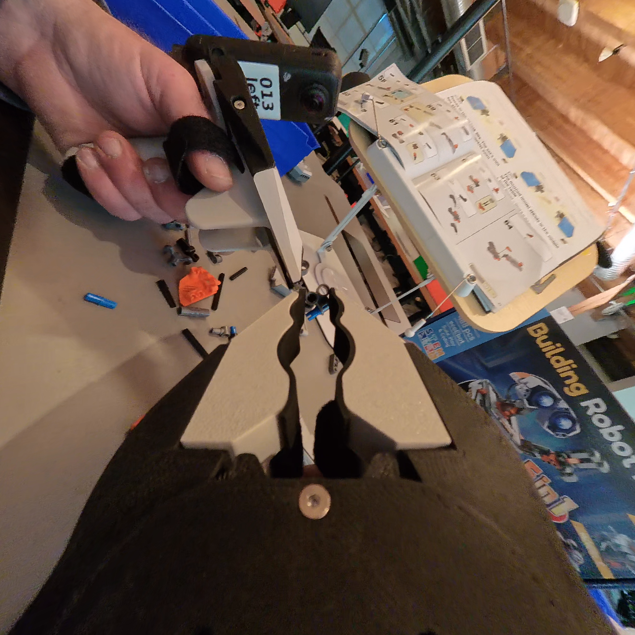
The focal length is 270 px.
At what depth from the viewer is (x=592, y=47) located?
3285mm

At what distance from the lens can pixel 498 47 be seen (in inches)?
175.50

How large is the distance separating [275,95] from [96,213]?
0.164m

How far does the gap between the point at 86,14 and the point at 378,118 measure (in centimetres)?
28.4

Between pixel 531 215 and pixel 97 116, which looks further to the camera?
pixel 531 215

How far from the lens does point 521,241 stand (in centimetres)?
33.3

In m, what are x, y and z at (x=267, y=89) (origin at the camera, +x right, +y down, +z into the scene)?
(-0.038, -0.173, 0.202)

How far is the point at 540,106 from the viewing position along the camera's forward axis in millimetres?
4545

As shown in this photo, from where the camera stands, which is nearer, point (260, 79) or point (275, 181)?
point (275, 181)

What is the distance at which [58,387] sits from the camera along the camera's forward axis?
139 mm

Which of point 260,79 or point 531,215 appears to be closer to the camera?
point 260,79

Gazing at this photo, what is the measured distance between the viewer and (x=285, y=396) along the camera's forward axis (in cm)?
7.4

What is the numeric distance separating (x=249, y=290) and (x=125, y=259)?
0.375 ft

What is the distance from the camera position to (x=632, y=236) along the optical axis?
132.13 inches

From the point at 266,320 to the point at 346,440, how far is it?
0.054m

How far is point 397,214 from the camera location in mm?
331

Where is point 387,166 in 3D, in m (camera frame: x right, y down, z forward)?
(0.082, -0.178, 0.315)

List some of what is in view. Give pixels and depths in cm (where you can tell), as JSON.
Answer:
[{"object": "stand", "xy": [488, 321], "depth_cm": 31.2}, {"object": "blue pin", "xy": [316, 314]}]
